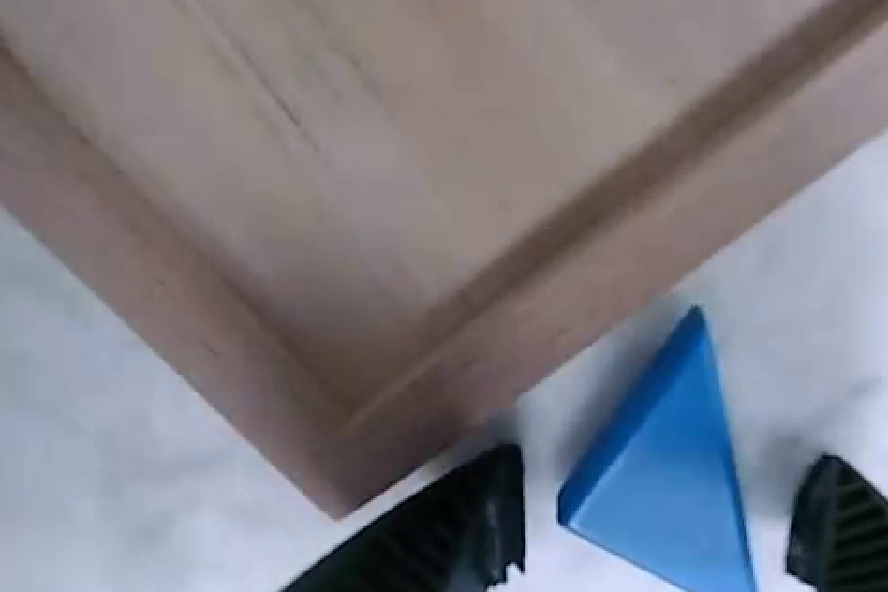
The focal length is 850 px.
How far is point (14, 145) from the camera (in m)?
0.100
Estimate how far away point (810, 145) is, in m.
0.103
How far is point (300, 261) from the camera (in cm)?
11.0
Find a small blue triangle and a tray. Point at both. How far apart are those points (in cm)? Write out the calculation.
Small blue triangle: pixel (673, 484), depth ≈ 11.7 cm
Tray: pixel (414, 143), depth ≈ 10.7 cm
Difference in the image plane ≈ 5.6 cm
Depth difference = 11.7 - 10.7 = 1.0 cm
Straight-line distance = sqrt(difference in the image plane^2 + depth difference^2) = sqrt(5.6^2 + 1.0^2) = 5.7 cm
